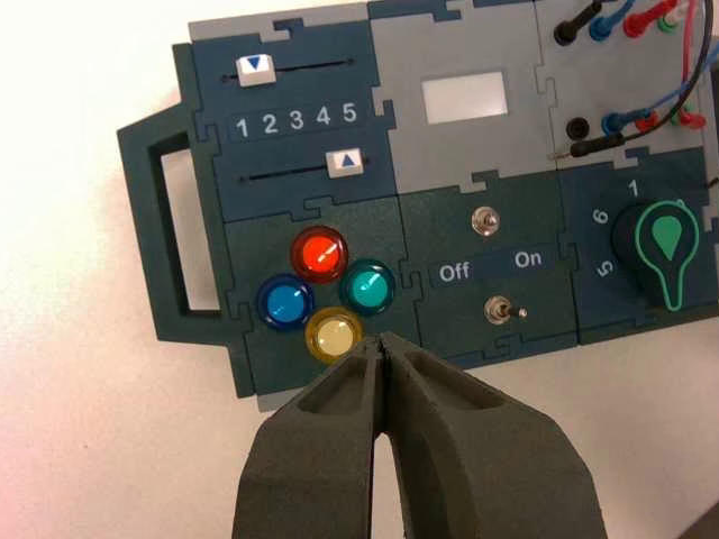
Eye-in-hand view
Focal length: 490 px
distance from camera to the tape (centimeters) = No tape in view
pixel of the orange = Orange not visible
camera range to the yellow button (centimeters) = 27.7
